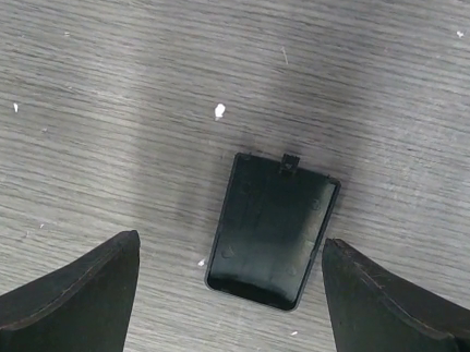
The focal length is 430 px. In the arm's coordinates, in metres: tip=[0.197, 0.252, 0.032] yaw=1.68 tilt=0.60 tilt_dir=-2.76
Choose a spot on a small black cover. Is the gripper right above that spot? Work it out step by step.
Small black cover: at (277, 205)
Spot straight below the gripper: (236, 230)
Gap right in the picture ≈ 0.015 m
Gap up in the picture ≈ 0.010 m
Picture right, in the arm's axes = (cos(yaw), sin(yaw)) = (cos(1.68), sin(1.68)) = (-0.109, 0.994)
Picture up, in the arm's axes = (-sin(yaw), cos(yaw)) = (-0.994, -0.109)
Move = gap right · picture right + gap up · picture up = 0.015 · (-0.109, 0.994) + 0.010 · (-0.994, -0.109) = (-0.012, 0.014) m
Target = tip + move = (0.197, 0.252) + (-0.012, 0.014) = (0.185, 0.266) m
Distance to move = √((-0.012)² + 0.014²) = 0.018 m
Lined up (within 0.02 m)? 0.018 < 0.02, so yes
